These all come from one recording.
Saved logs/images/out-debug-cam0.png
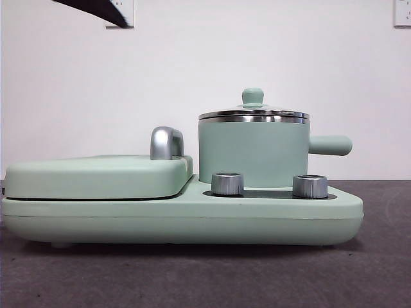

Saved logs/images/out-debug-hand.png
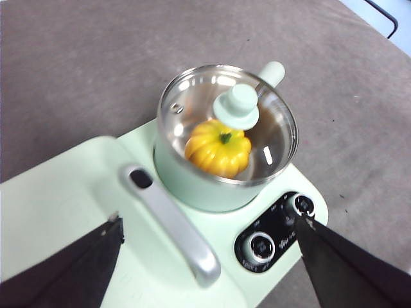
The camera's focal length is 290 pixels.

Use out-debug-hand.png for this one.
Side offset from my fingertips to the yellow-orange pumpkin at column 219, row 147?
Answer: right by 0.9 centimeters
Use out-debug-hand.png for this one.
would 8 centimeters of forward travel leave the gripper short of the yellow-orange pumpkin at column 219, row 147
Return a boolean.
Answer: true
